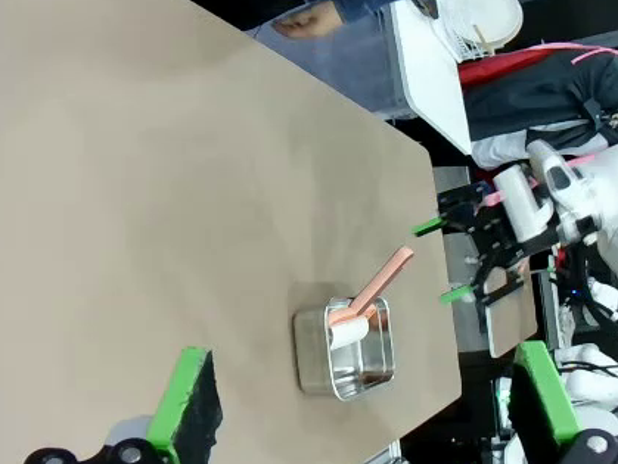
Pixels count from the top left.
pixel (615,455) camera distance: 9.4cm.
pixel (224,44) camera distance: 62.4cm.
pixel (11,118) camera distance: 37.0cm.
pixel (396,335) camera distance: 90.8cm.
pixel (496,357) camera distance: 199.2cm.
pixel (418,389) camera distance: 94.8cm.
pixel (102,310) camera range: 42.3cm.
